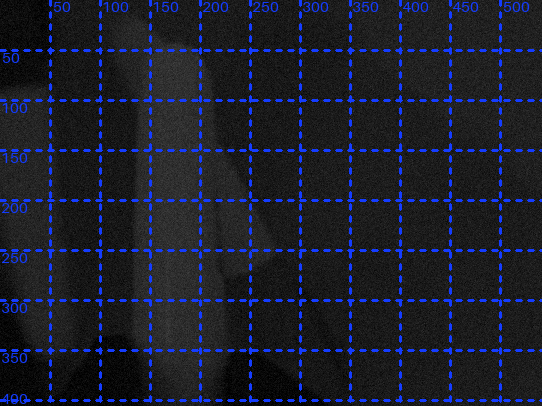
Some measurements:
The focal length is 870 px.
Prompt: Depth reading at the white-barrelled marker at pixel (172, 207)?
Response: 106 mm, roughly.

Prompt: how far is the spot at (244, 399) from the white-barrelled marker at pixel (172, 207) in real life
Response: Just about 27 mm.

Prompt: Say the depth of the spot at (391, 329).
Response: Roughly 186 mm.

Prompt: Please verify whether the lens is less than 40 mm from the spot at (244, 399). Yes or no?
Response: No

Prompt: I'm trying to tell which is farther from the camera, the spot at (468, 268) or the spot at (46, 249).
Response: I think the spot at (468, 268).

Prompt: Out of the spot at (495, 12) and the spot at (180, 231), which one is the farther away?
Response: The spot at (495, 12) lies farther out.

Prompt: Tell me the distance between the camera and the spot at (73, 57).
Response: About 162 mm from the camera.

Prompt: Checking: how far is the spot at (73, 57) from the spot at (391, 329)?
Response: Around 86 mm, point to point.

